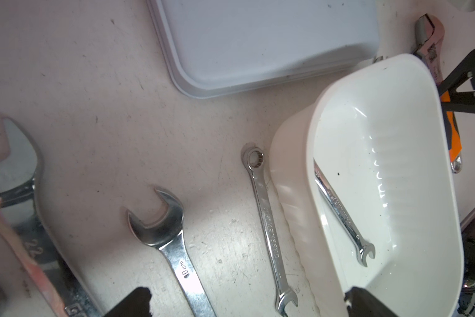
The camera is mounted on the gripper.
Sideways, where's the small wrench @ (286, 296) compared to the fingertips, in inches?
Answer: right: 1.4
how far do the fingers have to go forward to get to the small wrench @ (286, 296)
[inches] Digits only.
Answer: 2.6
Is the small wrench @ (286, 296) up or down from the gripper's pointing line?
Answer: down
